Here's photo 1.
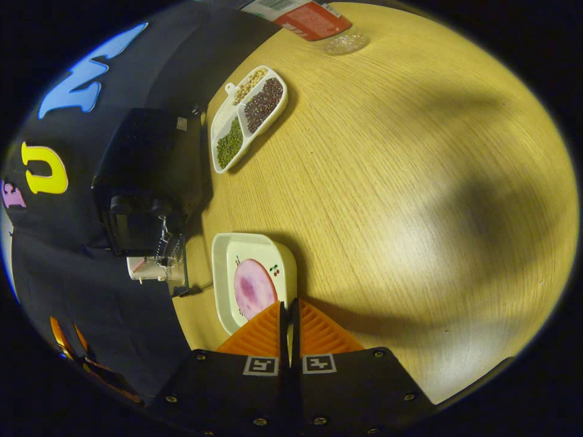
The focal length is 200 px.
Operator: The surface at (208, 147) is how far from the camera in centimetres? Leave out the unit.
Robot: 31.7
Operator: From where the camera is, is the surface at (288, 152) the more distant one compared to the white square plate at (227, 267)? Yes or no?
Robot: no
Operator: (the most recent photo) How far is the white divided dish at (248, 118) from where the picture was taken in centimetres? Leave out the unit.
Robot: 19.1
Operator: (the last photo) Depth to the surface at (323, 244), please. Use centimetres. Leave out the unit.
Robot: 13.3
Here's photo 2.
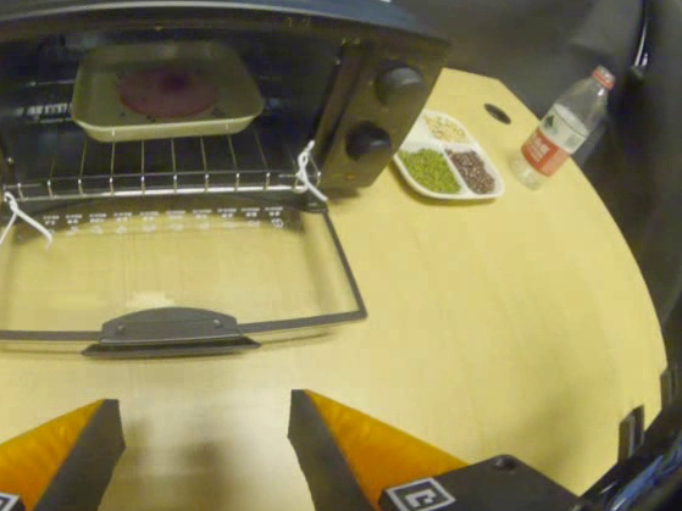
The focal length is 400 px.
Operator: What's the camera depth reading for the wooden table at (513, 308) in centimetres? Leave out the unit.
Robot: 38.5
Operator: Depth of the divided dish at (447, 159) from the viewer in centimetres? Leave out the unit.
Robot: 46.1
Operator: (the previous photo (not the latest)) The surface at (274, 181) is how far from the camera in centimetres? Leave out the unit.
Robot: 17.4
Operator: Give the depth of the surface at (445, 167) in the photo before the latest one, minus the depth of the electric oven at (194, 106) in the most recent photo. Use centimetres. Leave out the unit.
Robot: -21.7
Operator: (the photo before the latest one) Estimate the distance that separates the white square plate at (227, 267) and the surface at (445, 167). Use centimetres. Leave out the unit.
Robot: 24.5
